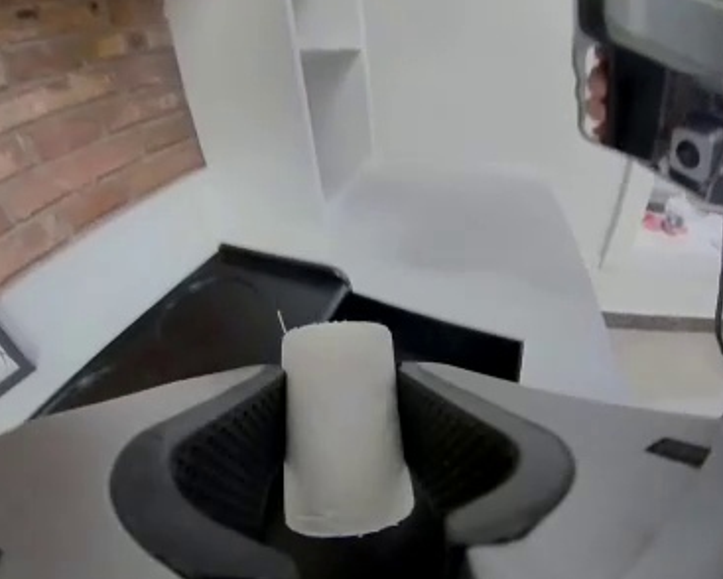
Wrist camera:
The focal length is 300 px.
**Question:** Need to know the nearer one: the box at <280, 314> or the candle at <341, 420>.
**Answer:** The candle.

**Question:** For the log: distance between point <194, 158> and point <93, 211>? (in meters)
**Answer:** Around 0.237 meters.

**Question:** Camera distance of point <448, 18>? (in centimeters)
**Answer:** Around 40.9 centimeters.

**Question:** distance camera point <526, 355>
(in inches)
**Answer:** Around 9.8 inches.

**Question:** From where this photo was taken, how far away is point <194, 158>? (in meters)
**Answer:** Around 0.521 meters.

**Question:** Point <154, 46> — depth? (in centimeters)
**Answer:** Around 34.6 centimeters.

